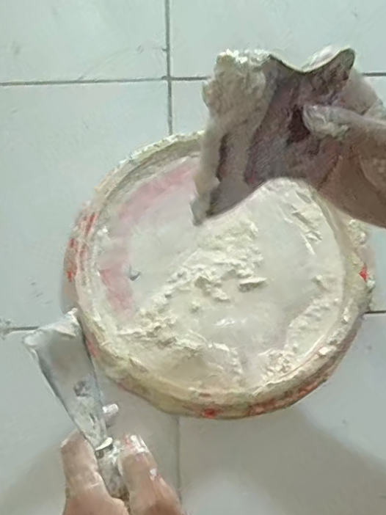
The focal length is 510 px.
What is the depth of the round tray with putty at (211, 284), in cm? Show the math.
Edges: (76, 220), (345, 352)
Real size ≈ 31.5 cm
Size in the image = √((345 − 76)² + (352 − 220)²) = 300 px
Distance = focal length × real size / size in the image = 510 × 31.5 / 300 = 53.5 cm
